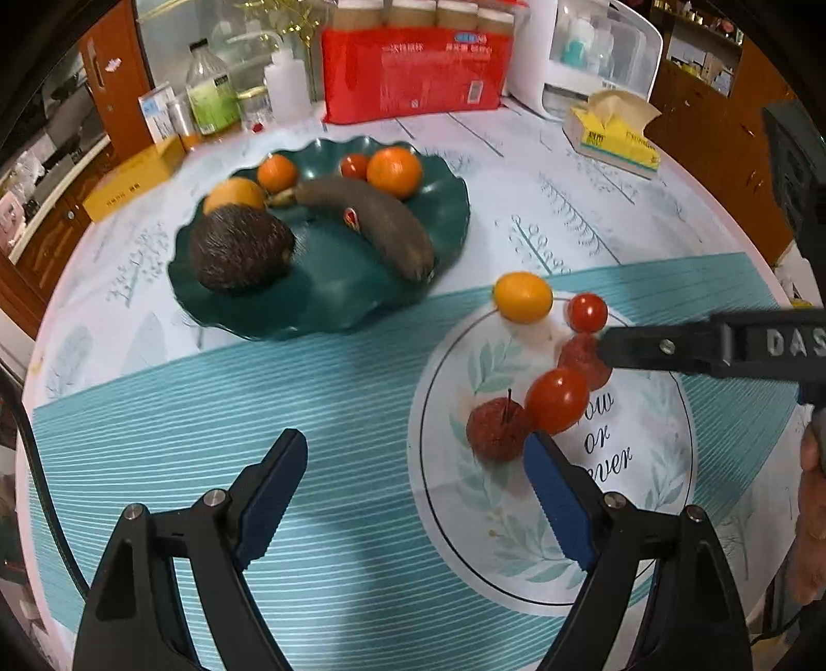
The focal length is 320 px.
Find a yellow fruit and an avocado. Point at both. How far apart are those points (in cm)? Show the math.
Yellow fruit: pixel (523, 297), depth ≈ 17.1 cm
Avocado: pixel (240, 248), depth ≈ 15.8 cm
Offset in the image plane ≈ 16.5 cm
Depth offset = 17.1 - 15.8 = 1.3 cm
Distance = √(offset in the image plane² + depth offset²) = √(16.5² + 1.3²) = 16.6 cm
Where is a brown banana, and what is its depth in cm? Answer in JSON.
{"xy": [372, 225], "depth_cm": 18.0}
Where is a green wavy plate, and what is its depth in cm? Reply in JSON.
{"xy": [331, 294], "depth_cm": 19.2}
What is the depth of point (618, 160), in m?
0.315
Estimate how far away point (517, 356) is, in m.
0.180
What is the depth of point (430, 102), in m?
0.347
